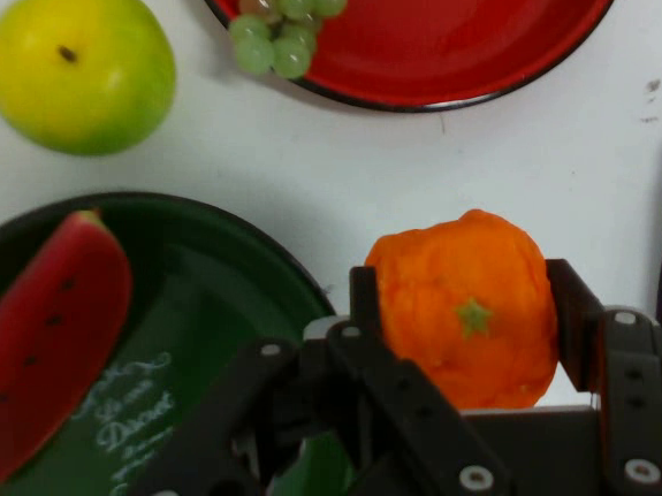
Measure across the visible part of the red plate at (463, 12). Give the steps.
Real span ≈ 13.7 cm
Opposite edges: (325, 27), (594, 27)
Span in the image = 594 − 325 = 269 px
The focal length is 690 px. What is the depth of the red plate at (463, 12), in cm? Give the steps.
Distance from the camera = focal length × real span / span in the image = 690 × 13.7 / 269 = 35.1 cm
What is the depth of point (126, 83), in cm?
30.1
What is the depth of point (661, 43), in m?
0.398
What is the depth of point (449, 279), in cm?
17.4
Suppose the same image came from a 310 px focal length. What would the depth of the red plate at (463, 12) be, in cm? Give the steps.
Distance from the camera = focal length × real span / span in the image = 310 × 13.7 / 269 = 15.8 cm
